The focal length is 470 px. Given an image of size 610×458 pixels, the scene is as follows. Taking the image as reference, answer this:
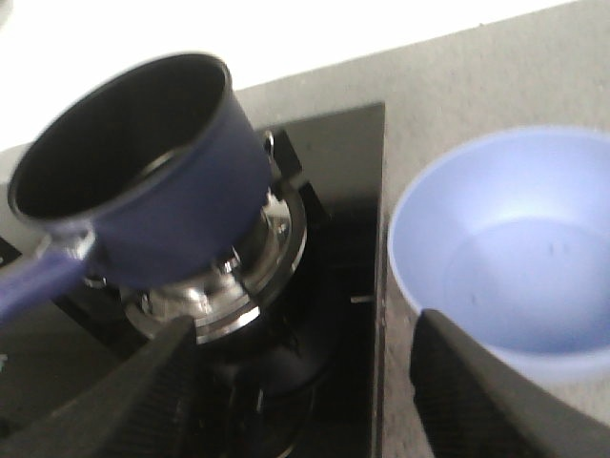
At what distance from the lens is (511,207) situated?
1.046 feet

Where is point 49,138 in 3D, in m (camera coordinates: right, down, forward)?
(-0.185, -0.057, 0.335)

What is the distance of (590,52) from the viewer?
42.1 centimetres

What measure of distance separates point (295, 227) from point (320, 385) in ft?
0.451

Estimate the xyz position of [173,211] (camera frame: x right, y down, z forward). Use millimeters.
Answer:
(-81, -5, 281)

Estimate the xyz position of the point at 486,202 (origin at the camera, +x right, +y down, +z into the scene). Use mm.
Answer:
(122, -11, 320)

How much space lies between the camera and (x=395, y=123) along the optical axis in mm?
456

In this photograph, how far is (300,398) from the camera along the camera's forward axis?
303 mm

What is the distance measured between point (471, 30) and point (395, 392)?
40.1cm

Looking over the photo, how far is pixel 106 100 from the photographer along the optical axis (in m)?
0.345

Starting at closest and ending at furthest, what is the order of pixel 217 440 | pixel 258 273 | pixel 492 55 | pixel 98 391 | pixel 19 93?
pixel 98 391 → pixel 217 440 → pixel 258 273 → pixel 492 55 → pixel 19 93

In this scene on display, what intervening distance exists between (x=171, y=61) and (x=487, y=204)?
0.819 ft

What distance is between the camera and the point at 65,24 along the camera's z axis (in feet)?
1.849

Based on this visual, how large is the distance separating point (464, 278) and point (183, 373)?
9.70 inches

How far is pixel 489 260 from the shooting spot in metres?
0.312

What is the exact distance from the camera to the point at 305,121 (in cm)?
50.4

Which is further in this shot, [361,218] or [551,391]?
[361,218]

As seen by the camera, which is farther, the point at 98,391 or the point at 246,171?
the point at 246,171

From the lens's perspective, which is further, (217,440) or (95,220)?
(217,440)

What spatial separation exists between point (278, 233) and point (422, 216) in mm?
138

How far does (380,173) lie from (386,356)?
6.64 inches

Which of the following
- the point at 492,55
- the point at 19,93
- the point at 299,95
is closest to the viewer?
the point at 492,55

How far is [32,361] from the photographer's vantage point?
16.51 inches
